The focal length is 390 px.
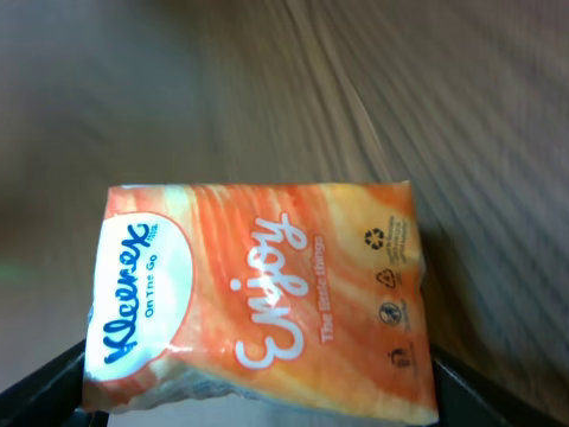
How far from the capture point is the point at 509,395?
6.6cm

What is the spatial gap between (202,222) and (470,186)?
0.102m

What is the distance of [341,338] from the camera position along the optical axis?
7.8 centimetres

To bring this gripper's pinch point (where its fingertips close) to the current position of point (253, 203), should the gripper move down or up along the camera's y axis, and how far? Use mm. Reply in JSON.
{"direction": "up", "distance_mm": 37}

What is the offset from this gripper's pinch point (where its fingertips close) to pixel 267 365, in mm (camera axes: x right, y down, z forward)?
(4, -5, -20)

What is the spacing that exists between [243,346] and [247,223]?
0.026 meters

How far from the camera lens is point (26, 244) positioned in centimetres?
27.0

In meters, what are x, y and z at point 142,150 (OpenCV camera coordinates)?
(-0.088, -0.039, 0.233)

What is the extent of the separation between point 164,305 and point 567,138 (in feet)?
0.448

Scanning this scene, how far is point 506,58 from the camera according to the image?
0.148m

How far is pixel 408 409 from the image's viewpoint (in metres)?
0.075

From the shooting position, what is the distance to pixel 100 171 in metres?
0.249

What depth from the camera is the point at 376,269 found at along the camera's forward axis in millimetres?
84

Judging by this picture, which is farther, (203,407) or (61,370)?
(203,407)

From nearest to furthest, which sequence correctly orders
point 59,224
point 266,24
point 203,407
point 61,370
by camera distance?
point 61,370 < point 203,407 < point 266,24 < point 59,224

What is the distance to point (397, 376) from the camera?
0.250ft

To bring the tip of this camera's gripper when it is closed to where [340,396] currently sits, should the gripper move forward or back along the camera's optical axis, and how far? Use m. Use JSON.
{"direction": "back", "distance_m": 0.020}

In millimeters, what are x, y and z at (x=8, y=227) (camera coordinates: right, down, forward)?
(-221, 11, 290)

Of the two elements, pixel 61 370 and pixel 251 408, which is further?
pixel 251 408

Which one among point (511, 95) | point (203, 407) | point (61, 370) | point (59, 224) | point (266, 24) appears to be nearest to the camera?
point (61, 370)

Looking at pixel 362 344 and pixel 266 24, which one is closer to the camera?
pixel 362 344

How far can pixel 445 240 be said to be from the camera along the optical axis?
0.462 ft

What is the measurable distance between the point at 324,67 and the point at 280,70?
2.5cm

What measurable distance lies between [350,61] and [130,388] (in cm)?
16.1

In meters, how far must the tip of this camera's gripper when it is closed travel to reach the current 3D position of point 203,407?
0.093

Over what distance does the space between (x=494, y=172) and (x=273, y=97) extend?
0.106m

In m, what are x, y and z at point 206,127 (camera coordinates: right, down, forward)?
(-0.044, -0.048, 0.212)
